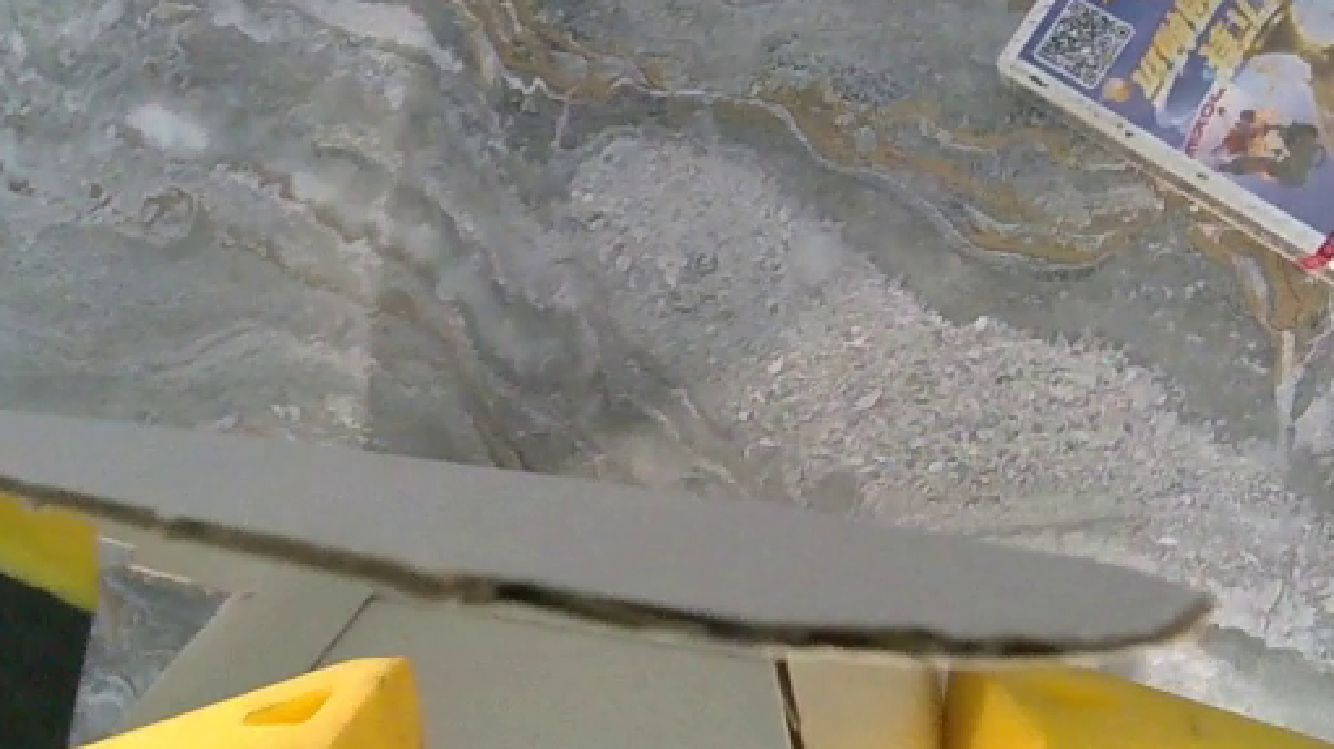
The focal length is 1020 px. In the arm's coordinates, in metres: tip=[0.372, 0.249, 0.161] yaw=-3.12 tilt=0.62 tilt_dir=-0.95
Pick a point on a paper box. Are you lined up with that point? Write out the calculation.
Paper box: pixel (685, 739)
Spot straight below the gripper: (922, 506)
Offset right in the image ≈ -0.055 m
Offset up in the image ≈ -0.055 m
Image right, in the arm's axes = (cos(yaw), sin(yaw)) = (cos(-3.12), sin(-3.12)) = (-1.000, -0.022)
Image up, in the arm's axes = (-sin(yaw), cos(yaw)) = (0.022, -1.000)
Move = offset right × image right + offset up × image up = -0.055 × (-1.000, -0.022) + (-0.055) × (0.022, -1.000) = (0.054, 0.056) m
Goal = tip + move = (0.372, 0.249) + (0.054, 0.056) = (0.426, 0.305) m
Length of the move = √(0.054² + 0.056²) = 0.078 m
Lined up (within 0.02 m)? 0.078 ≥ 0.02, so no
